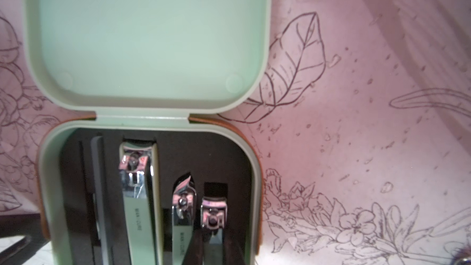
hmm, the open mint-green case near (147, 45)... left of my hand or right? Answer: left
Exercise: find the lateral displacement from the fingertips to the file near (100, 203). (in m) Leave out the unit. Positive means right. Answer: -0.059
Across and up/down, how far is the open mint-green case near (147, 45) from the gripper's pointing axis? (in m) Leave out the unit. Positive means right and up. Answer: (-0.032, 0.087)
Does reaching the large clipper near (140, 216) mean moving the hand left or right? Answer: left
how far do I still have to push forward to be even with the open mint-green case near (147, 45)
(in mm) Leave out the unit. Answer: 31
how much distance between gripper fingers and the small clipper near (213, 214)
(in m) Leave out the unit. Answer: 0.017
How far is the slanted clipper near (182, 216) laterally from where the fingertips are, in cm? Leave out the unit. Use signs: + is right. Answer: -1.6
